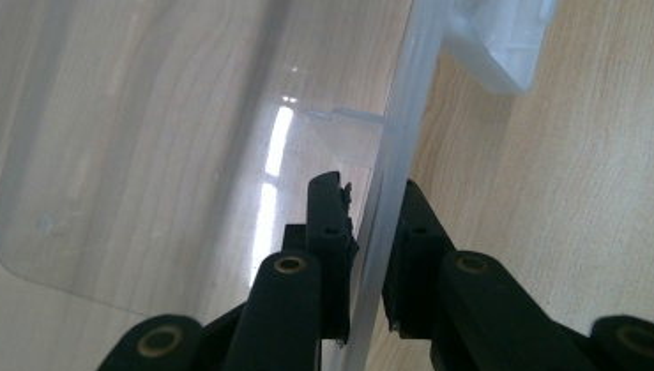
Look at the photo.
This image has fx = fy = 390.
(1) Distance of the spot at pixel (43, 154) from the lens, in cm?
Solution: Roughly 18.3 cm.
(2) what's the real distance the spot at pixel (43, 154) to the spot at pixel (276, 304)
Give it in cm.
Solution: Roughly 18.1 cm.
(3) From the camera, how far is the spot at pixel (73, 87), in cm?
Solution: Roughly 18.3 cm.
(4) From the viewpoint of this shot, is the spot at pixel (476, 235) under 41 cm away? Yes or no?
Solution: Yes.
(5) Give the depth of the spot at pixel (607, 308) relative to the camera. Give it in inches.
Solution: Roughly 6.4 in.
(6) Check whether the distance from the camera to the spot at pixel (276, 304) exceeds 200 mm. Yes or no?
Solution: No.
